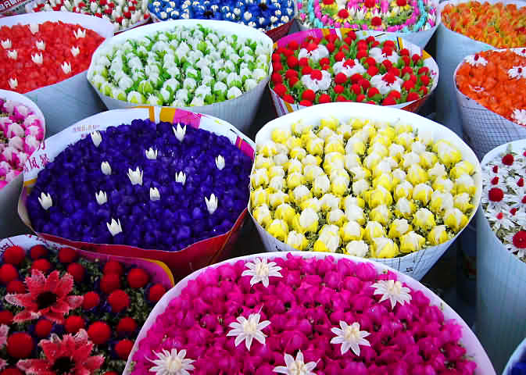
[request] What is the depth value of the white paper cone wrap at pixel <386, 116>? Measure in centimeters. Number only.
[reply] 102
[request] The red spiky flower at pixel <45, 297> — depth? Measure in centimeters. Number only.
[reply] 78
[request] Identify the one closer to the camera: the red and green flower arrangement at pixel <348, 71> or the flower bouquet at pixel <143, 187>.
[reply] flower bouquet
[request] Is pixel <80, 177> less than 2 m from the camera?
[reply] Yes
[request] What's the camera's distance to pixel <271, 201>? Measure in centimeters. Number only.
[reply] 89
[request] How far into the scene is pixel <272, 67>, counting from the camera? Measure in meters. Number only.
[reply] 1.16
